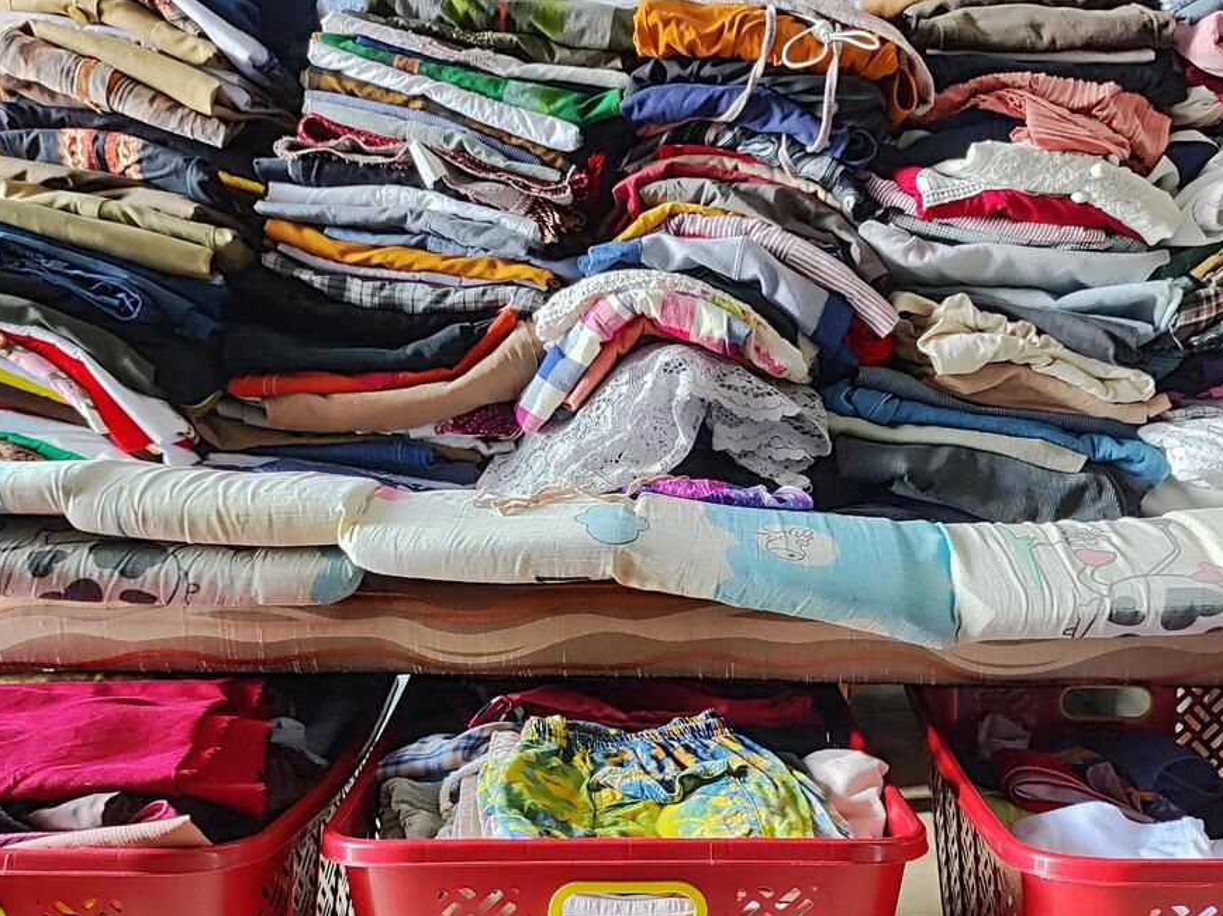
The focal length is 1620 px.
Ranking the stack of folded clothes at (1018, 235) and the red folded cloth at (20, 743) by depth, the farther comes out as the stack of folded clothes.
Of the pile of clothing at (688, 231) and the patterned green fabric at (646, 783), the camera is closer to the patterned green fabric.
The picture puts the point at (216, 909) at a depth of 1071 mm.
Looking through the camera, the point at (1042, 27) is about 1410 mm away.
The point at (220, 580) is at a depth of 1165 mm.
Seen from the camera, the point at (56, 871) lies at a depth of 1043 mm.
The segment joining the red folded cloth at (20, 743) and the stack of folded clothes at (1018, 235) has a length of 894 mm.
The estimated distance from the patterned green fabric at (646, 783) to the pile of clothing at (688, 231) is 493 mm.
